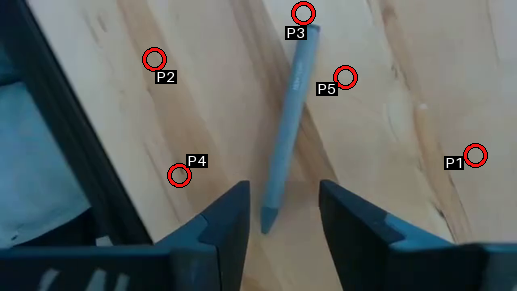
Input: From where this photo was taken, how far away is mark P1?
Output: About 10.3 centimeters.
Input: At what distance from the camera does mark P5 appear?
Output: About 10.4 centimeters.
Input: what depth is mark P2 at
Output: About 11.3 centimeters.
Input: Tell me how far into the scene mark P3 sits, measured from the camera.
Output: About 10.1 centimeters.
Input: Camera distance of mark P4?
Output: About 12.2 centimeters.
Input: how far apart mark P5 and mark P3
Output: About 3.0 centimeters.
